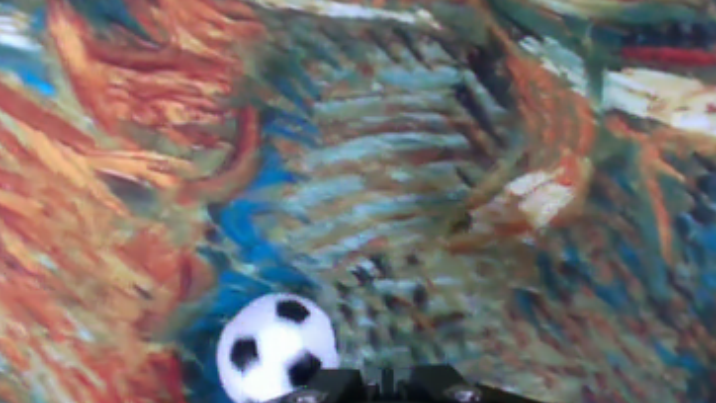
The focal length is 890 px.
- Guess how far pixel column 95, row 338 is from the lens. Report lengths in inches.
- Somewhere near 11.2 in.
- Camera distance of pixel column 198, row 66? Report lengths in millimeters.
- I'd say 268 mm.
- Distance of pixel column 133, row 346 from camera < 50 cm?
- Yes.
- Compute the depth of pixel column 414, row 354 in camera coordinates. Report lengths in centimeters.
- Around 28.7 cm.
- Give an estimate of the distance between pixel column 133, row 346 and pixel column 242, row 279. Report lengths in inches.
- Around 1.6 in.
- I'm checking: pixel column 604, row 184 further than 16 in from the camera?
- No.
